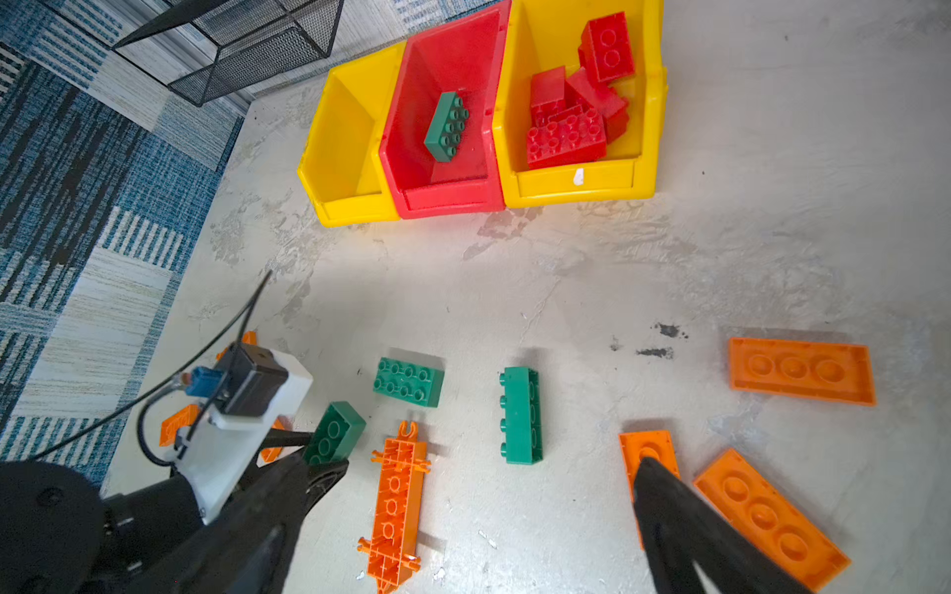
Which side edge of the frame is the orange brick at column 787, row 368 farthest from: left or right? left
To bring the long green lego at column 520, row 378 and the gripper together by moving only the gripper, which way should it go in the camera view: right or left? right
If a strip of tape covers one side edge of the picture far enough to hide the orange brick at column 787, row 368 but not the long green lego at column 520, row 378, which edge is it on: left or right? right
